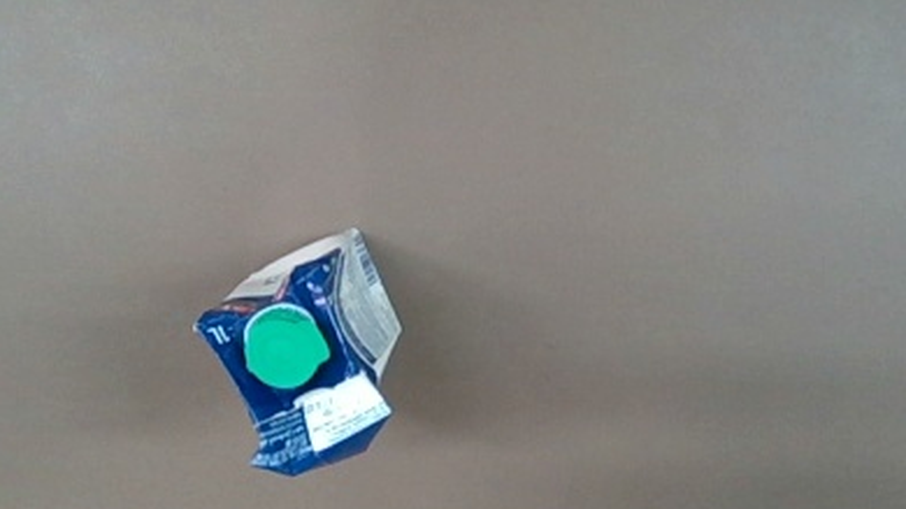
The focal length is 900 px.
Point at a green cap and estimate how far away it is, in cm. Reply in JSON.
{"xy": [286, 349], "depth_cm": 39.0}
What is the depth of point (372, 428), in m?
0.401
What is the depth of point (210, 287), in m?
0.563
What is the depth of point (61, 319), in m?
0.567
